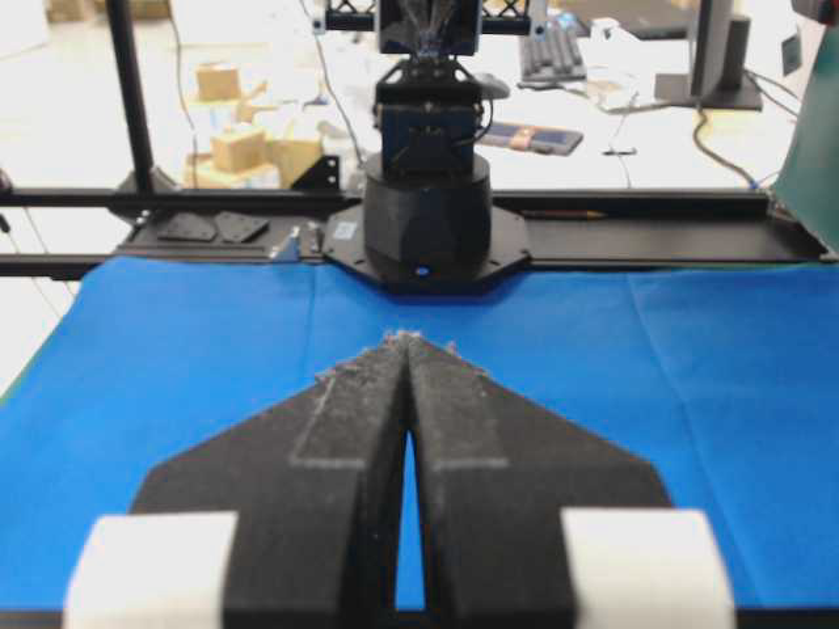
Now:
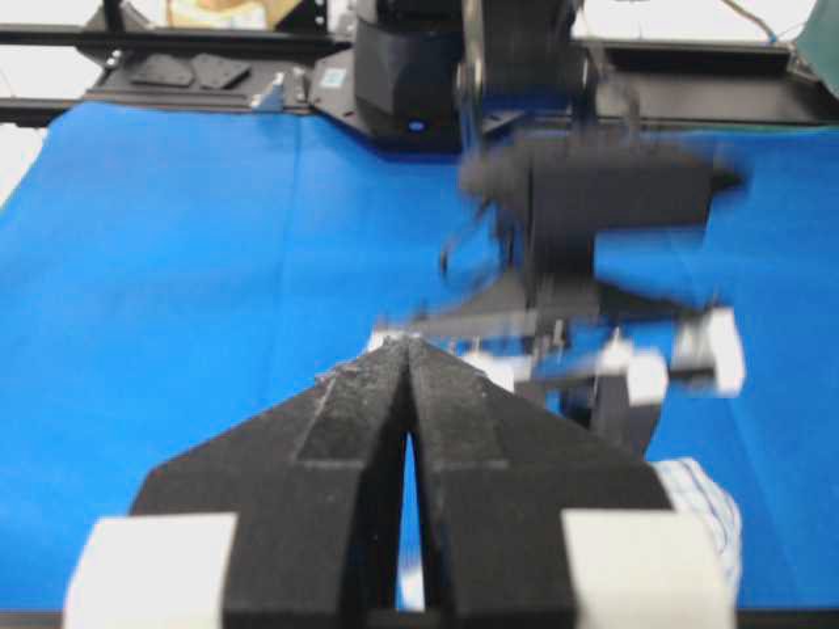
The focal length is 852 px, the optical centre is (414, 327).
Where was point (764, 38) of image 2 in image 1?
[746, 185]
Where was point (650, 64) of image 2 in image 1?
[639, 211]
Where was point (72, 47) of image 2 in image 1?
[104, 208]
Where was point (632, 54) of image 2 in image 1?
[621, 202]
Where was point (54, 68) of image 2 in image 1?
[87, 227]
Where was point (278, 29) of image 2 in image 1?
[293, 188]
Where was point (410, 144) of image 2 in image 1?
[417, 288]
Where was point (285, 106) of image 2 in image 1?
[300, 257]
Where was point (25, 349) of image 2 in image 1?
[55, 485]
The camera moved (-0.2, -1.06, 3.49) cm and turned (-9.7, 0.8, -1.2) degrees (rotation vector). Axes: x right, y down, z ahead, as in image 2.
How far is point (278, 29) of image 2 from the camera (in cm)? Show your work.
In image 1: (293, 188)
Lens distortion: small
With the camera's turn undone = (293, 188) rotated by (9.7, -0.8, 1.2) degrees = (280, 31)
Parallax in x = 280 - 278 = 2 px, too small to triangulate
Depth by eye ~ 89.2 cm
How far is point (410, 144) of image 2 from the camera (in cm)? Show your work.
In image 1: (417, 288)
Lens distortion: small
With the camera's turn undone = (417, 288) rotated by (9.7, -0.8, 1.2) degrees = (407, 141)
Parallax in x = 407 - 410 = -3 px, too small to triangulate
Depth by eye ~ 71.6 cm
